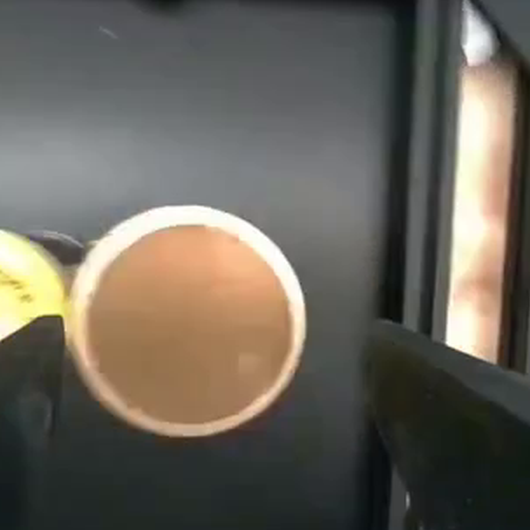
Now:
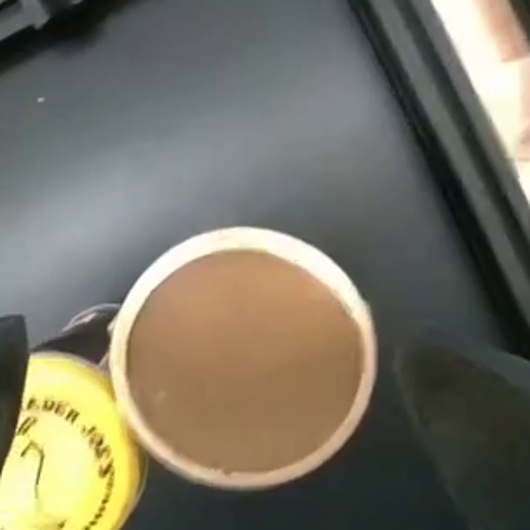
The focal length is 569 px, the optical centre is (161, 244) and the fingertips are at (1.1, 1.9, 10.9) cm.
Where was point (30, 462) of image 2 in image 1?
out of view
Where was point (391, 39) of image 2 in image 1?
[412, 146]
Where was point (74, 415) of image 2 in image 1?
[27, 299]
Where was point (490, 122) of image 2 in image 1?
[450, 253]
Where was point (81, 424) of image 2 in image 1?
[27, 306]
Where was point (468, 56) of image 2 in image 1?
[460, 192]
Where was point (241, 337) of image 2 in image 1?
[199, 300]
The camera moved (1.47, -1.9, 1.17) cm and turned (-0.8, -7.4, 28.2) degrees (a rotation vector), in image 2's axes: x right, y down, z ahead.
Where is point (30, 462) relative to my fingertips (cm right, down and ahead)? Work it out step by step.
Same point in image 1: out of view, so can't triangulate
Estimated depth ≈ 13.5 cm
Right of the camera = (x - centre x) · depth / focal length = (30 - 161) · 13.5 / 569 = -3.1 cm
Down from the camera = (y - centre y) · depth / focal length = (462 - 244) · 13.5 / 569 = 5.2 cm
From the fingertips = (right, down, depth) - fingertips = (-3.1, 5.2, 13.5) - (1.1, 1.9, 10.9) = (-4.2, 3.3, 2.6) cm
Between the fingers? no
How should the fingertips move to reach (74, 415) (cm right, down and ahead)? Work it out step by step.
Same point in image 1: (27, 299)
Lens distortion: small
Corrected for the turn = (27, 299) rotated by (0.8, 7.4, -28.2) degrees = (139, 329)
Disparity in y = 329 - 415 = -86 px
Pixels from centre = 329 - 244 = 85 px
Depth = (focal length · move down - pixels from centre · move ahead) / disparity = (569 · (-1.9) - 85 · 1.17) / (-86) = (-1081.1 - 99.45) / (-86) = -1180.55 / (-86) = 13.7 cm
Right of the camera = (x - centre x) · depth / focal length = (74 - 161) · 13.7 / 569 = -2.1 cm
Down from the camera = (y - centre y) · depth / focal length = (415 - 244) · 13.7 / 569 = 4.1 cm
From the fingertips = (right, down, depth) - fingertips = (-2.1, 4.1, 13.7) - (1.1, 1.9, 10.9) = (-3.2, 2.2, 2.8) cm
Between the fingers? no
